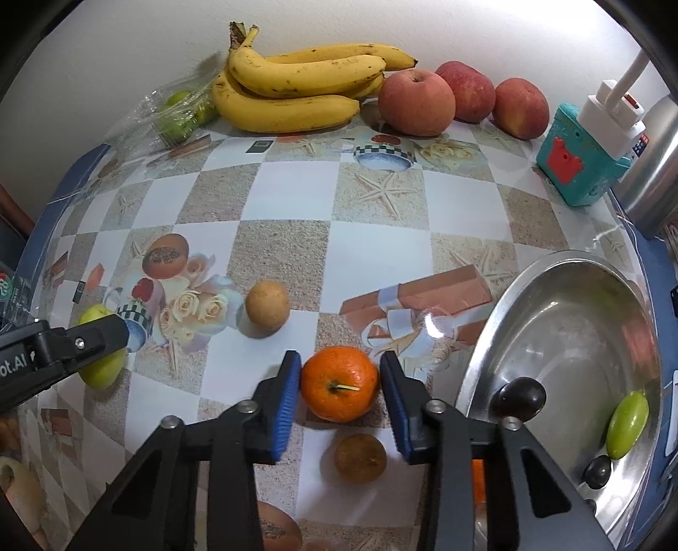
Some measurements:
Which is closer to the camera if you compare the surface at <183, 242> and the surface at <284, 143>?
the surface at <183, 242>

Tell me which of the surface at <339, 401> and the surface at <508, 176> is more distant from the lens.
the surface at <508, 176>

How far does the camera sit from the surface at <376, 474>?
10 centimeters

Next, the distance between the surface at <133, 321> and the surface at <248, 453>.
16 centimeters

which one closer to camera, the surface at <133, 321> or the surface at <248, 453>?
the surface at <248, 453>

